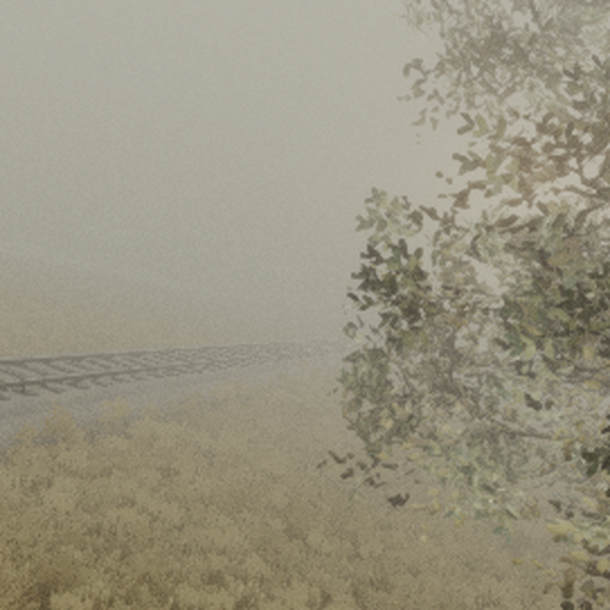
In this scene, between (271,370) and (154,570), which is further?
(271,370)

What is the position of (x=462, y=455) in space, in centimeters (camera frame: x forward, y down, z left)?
(1215, 221, -241)

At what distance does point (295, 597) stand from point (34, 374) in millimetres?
10774

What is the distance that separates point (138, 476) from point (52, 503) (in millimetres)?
2992

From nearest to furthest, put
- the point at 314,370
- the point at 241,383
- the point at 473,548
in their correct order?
the point at 473,548 < the point at 241,383 < the point at 314,370

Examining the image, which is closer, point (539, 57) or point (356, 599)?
point (539, 57)

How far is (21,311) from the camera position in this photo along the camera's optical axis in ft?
98.6

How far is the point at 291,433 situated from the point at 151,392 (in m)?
4.32

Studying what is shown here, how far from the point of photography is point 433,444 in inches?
485

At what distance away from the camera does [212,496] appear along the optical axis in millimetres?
14986

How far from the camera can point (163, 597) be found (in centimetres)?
1152

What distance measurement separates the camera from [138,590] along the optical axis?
10.7 metres

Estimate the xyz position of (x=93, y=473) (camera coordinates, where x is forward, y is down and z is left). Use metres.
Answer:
(14.62, 3.13, 4.16)

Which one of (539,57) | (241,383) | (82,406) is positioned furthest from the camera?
(241,383)

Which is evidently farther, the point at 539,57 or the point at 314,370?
the point at 314,370

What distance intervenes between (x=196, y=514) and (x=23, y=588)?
13.6 feet

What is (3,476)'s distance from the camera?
12721mm

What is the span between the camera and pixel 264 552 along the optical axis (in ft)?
43.0

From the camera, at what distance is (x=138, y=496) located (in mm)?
13890

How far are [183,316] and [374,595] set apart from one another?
3479 cm
